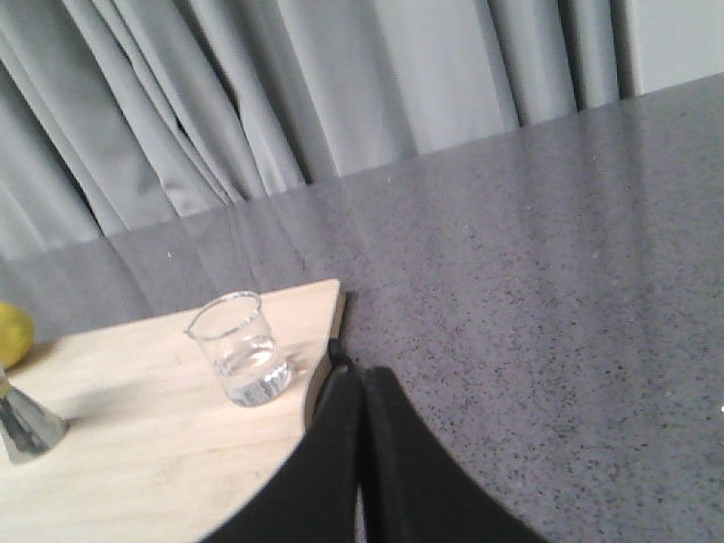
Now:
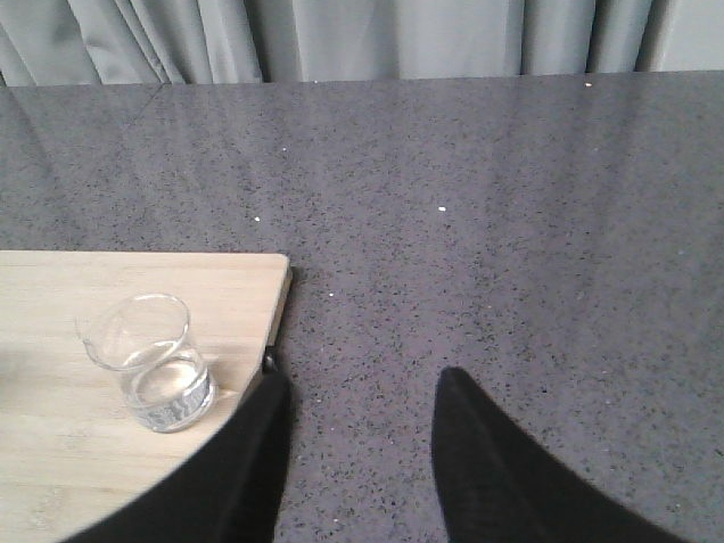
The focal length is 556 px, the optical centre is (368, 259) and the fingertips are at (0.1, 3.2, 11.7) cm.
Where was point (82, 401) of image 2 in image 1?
[186, 401]
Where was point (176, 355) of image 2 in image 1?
[259, 347]
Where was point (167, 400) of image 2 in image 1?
[258, 376]
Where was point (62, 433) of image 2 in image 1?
[172, 423]
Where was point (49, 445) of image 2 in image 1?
[164, 433]
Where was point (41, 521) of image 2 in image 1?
[164, 480]
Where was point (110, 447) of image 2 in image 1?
[213, 424]
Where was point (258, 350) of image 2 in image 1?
[324, 341]
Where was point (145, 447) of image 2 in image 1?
[241, 418]
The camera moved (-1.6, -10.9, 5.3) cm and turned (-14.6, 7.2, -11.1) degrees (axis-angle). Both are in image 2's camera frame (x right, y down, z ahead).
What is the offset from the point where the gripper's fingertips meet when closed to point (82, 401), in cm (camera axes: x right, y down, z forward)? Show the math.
Same point in image 1: (186, 401)
Lens distortion: small
With the camera's turn undone = (186, 401) rotated by (14.6, -7.2, 11.1) degrees = (99, 215)
Disparity in y = 215 - 401 = -186 px
Pixels from centre = 215 - 259 = -44 px
Depth = (focal length * move down - pixels from centre * move ahead) / disparity = (556 * (-10.9) - (-44) * 5.3) / (-186) = (-6060.4 - (-233.2)) / (-186) = -5827.2 / (-186) = 31.3 cm
Right of the camera: about -15.9 cm
Down from the camera: about 7.9 cm
Offset = (right, down, depth) - fingertips = (-15.9, 7.9, 31.3) - (0.1, 3.2, 11.7) = (-16.0, 4.7, 19.6) cm
Would the fingertips close on that exact spot? no
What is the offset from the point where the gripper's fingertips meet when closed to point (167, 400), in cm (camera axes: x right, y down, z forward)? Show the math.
Same point in image 1: (258, 376)
Lens distortion: small
With the camera's turn undone = (258, 376) rotated by (14.6, -7.2, 11.1) degrees = (178, 204)
Disparity in y = 204 - 400 = -196 px
Pixels from centre = 204 - 259 = -55 px
Depth = (focal length * move down - pixels from centre * move ahead) / disparity = (556 * (-10.9) - (-55) * 5.3) / (-196) = (-6060.4 - (-291.5)) / (-196) = -5768.9 / (-196) = 29.4 cm
Right of the camera = (x - centre x) * depth / focal length = (167 - 368) * 29.4 / 556 = -10.6 cm
Down from the camera = (y - centre y) * depth / focal length = (400 - 259) * 29.4 / 556 = 7.5 cm
Offset = (right, down, depth) - fingertips = (-10.6, 7.5, 29.4) - (0.1, 3.2, 11.7) = (-10.7, 4.3, 17.7) cm
Would the fingertips close on that exact spot? no
